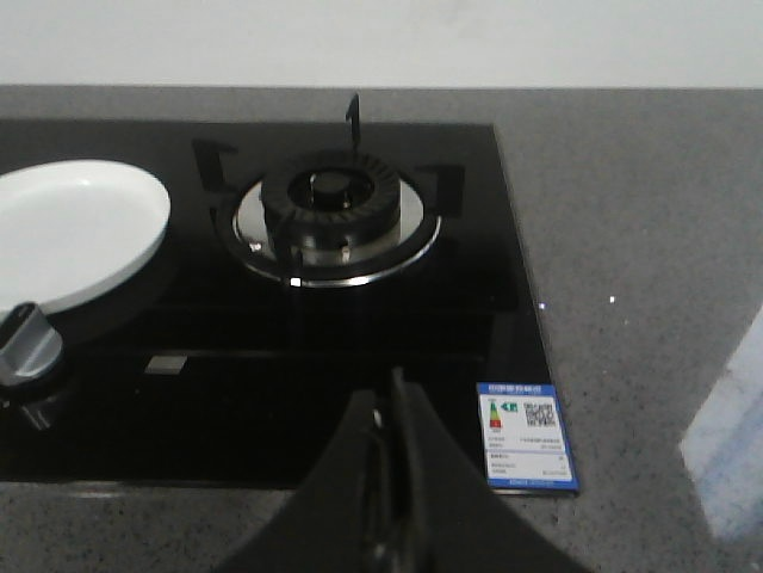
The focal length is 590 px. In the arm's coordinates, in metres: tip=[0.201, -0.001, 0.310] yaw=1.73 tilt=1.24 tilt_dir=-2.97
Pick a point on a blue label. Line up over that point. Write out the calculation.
Blue label: pixel (525, 436)
Going straight down, the gripper lands: below the image
Gap right in the image: about 0.070 m
Gap up in the image: about 0.126 m
Image right, in the arm's axes = (cos(yaw), sin(yaw)) = (cos(1.73), sin(1.73)) = (-0.159, 0.987)
Image up, in the arm's axes = (-sin(yaw), cos(yaw)) = (-0.987, -0.159)
Move = gap right * image right + gap up * image up = 0.070 * (-0.159, 0.987) + 0.126 * (-0.987, -0.159) = (-0.135, 0.049) m
Target = tip + move = (0.201, -0.001) + (-0.135, 0.049) = (0.066, 0.048) m
Distance to move = sqrt((-0.135)^2 + 0.049^2) = 0.144 m
Already lined up (within 0.02 m)? 0.144 >= 0.02, so no
